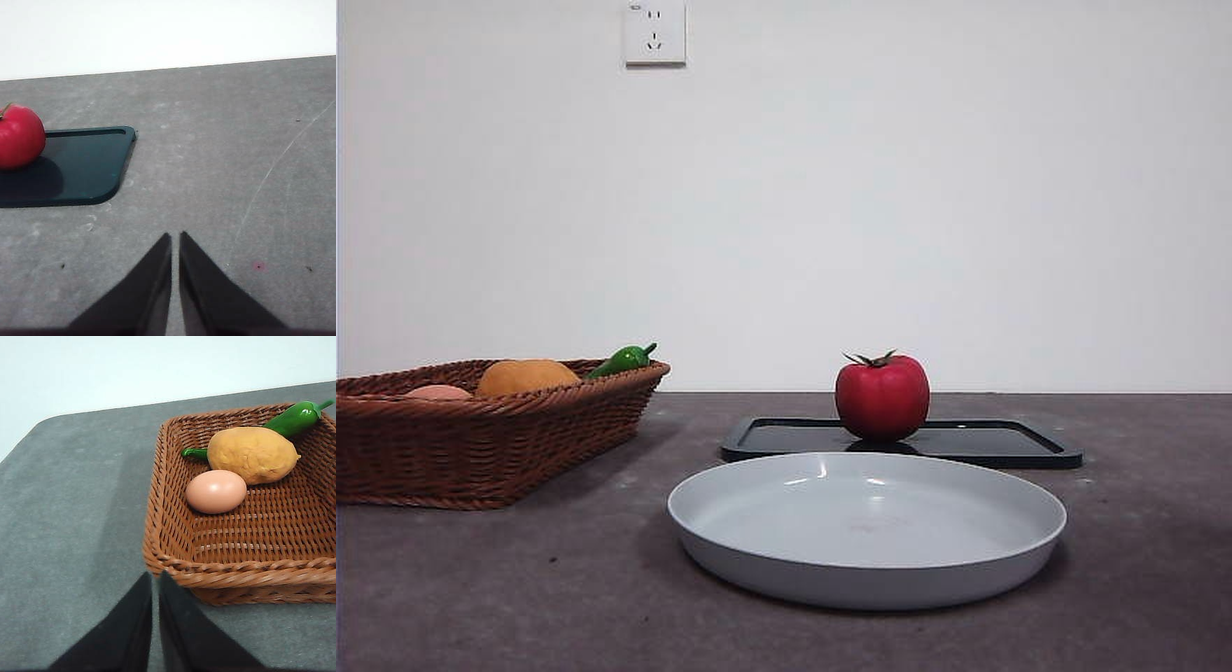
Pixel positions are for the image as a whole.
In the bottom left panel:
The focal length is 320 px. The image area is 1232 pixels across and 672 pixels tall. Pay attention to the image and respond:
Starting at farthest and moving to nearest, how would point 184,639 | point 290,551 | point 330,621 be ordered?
point 290,551
point 330,621
point 184,639

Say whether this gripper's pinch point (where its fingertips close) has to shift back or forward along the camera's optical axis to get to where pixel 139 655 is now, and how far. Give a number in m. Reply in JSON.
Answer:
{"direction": "back", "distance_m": 0.033}

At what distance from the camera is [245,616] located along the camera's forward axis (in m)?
0.238

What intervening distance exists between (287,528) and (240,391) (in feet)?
1.605

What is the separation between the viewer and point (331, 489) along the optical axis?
0.318 m

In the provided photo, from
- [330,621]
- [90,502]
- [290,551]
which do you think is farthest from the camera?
[90,502]

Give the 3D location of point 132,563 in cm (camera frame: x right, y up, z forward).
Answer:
(-3.3, -5.6, 29.5)

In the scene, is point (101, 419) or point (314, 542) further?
point (101, 419)

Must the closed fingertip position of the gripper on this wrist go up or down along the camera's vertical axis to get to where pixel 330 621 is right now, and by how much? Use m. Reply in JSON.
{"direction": "down", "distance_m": 0.053}

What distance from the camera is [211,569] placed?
0.195 meters

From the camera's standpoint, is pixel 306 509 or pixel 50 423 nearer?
pixel 306 509

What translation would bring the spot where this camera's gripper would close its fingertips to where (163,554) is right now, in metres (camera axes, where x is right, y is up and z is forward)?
(0.001, -0.003, 0.084)

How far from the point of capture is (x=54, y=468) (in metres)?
0.485

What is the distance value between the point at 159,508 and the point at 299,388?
0.562 metres

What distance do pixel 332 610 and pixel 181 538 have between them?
0.406 feet

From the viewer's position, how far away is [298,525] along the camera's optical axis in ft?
0.992

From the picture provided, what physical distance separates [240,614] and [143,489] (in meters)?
0.211

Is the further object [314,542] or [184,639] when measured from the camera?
[314,542]

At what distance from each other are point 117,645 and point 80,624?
19.1 cm

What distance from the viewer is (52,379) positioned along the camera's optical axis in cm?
67.9

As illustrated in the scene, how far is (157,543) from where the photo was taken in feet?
0.720

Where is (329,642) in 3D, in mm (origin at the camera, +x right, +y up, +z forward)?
(107, -92, 216)

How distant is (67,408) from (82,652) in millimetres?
717

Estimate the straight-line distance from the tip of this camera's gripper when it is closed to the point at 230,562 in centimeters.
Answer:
16.0

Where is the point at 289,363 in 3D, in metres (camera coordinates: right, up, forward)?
(0.253, 0.293, 0.678)

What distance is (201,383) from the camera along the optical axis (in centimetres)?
69.3

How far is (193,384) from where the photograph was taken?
2.273 feet
